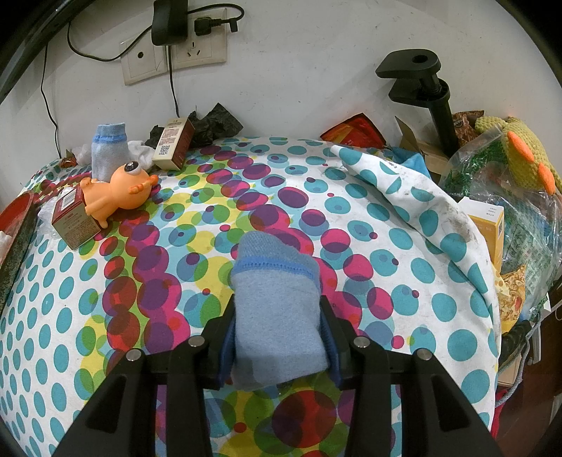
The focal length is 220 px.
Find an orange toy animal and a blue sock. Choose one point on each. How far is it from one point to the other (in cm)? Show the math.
Orange toy animal: pixel (129, 186), depth ≈ 15.7 cm
Blue sock: pixel (276, 281), depth ≈ 9.3 cm
Offset across the image ≈ 14.9 cm
Depth offset = 15.7 - 9.3 = 6.4 cm
Distance = √(offset across the image² + depth offset²) = √(14.9² + 6.4²) = 16.2 cm
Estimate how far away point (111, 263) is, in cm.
14.4
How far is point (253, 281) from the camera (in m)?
0.09
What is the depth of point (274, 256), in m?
0.10
